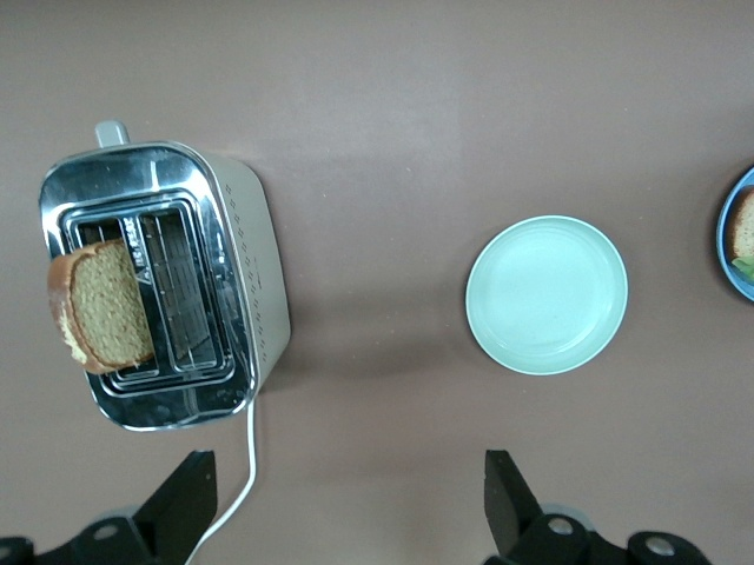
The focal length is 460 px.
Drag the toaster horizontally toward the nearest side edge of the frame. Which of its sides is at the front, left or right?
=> left
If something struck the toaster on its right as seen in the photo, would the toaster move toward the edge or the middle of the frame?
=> the edge
